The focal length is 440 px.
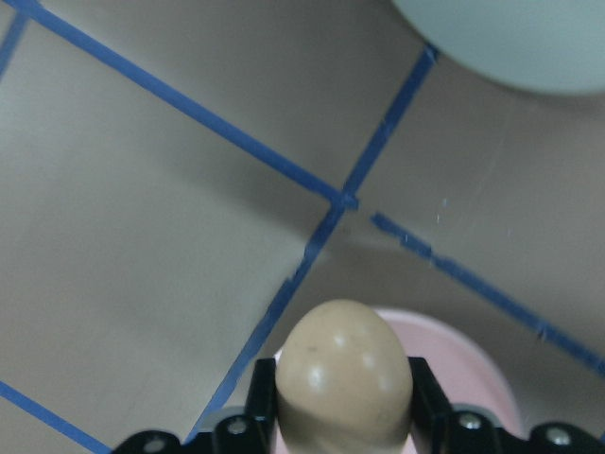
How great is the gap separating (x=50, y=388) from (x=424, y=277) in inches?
11.12

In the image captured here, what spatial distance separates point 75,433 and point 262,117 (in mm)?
268

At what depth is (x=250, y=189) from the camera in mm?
301

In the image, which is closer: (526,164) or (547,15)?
(547,15)

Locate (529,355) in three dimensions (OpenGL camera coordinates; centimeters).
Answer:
(15.4, -8.9, -30.1)

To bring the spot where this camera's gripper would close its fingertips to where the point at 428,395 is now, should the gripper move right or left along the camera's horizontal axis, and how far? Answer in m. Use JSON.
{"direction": "right", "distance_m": 0.024}

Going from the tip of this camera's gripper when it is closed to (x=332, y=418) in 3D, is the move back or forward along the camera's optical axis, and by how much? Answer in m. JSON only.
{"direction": "back", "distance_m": 0.041}

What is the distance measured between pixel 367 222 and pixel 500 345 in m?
0.126

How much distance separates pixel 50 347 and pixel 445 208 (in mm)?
298

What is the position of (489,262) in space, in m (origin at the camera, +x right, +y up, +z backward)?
(0.124, -0.025, -0.297)

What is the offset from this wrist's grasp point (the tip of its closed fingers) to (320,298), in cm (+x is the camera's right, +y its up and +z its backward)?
(-0.2, 0.8, -14.5)

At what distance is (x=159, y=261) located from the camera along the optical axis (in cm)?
30.8

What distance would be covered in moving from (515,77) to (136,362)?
1.040 feet

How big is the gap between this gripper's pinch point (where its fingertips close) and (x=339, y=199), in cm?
15.8

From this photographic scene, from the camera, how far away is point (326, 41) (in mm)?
289

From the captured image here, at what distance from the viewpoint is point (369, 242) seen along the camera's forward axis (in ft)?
0.984

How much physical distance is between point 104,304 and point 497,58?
0.307 meters

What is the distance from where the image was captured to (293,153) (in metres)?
0.297

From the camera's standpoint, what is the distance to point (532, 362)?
0.302m

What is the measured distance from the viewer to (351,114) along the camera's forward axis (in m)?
0.292

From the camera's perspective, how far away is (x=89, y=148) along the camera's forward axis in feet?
0.998

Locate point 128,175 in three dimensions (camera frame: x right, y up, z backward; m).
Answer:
(-0.124, 0.035, -0.304)

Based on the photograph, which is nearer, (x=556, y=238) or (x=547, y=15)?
(x=547, y=15)

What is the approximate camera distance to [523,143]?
0.284 m
